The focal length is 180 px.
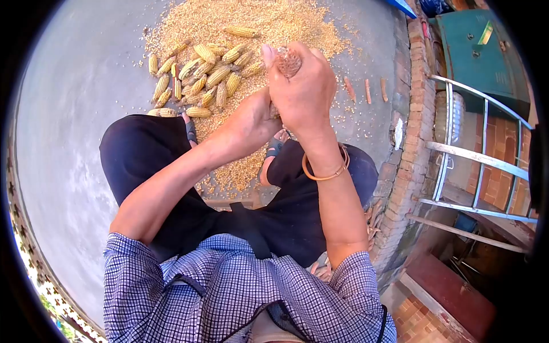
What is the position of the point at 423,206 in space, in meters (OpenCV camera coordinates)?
(1.144, 0.283, 0.970)

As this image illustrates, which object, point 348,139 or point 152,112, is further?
point 348,139

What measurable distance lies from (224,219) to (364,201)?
306 millimetres

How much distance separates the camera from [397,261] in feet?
3.769

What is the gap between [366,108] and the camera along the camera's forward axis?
79.4 centimetres

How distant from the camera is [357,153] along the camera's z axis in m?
0.313

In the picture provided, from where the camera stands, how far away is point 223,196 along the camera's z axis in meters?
0.746

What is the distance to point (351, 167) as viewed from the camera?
303mm

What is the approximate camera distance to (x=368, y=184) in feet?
0.999

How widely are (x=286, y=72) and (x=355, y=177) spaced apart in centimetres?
22.2

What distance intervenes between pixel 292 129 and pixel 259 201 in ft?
1.644

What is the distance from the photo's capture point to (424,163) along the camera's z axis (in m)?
0.865

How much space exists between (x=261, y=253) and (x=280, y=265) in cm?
7.6

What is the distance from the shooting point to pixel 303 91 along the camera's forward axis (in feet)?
0.577

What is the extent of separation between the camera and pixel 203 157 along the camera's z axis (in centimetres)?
19.6

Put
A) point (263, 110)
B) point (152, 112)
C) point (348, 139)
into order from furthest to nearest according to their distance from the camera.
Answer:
point (348, 139) > point (152, 112) > point (263, 110)

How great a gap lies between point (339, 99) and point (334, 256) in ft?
2.308

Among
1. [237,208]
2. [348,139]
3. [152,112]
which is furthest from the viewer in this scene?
[348,139]

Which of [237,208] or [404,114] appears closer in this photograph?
[237,208]

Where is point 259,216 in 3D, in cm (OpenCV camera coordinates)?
(-3.6, 11.0, 40.3)

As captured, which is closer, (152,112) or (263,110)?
(263,110)

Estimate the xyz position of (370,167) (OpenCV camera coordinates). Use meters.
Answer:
(0.179, -0.004, 0.297)

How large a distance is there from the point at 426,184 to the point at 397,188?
30.3 cm
